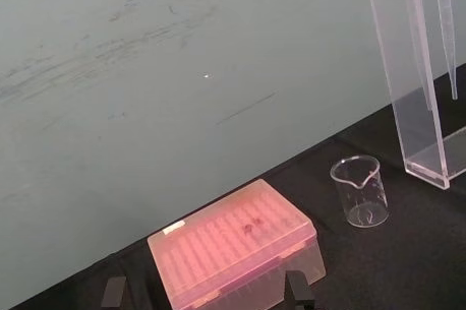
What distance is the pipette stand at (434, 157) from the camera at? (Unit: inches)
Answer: About 12.5 in
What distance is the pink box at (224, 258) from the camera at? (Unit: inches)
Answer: About 11.5 in
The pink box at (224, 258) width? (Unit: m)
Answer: About 0.113 m
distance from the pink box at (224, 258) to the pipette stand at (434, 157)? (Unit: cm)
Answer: About 18.5 cm
